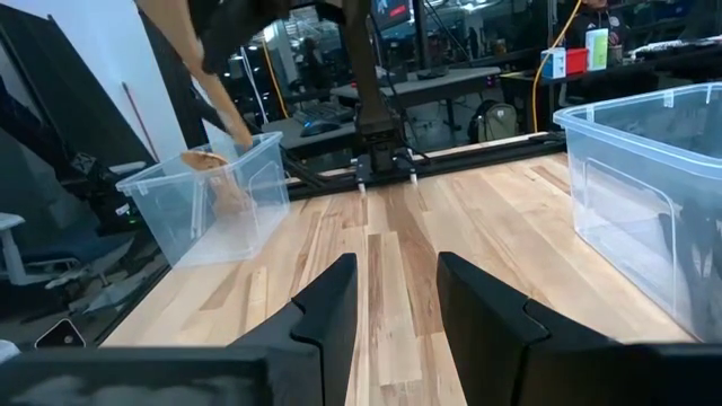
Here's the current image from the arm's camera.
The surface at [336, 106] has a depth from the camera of 1337 mm.
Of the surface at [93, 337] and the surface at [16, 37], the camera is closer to the surface at [93, 337].
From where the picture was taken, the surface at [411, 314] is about 370 mm away.
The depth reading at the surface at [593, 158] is 365 mm.
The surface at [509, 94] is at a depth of 3339 mm.
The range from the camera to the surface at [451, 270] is 91 mm.
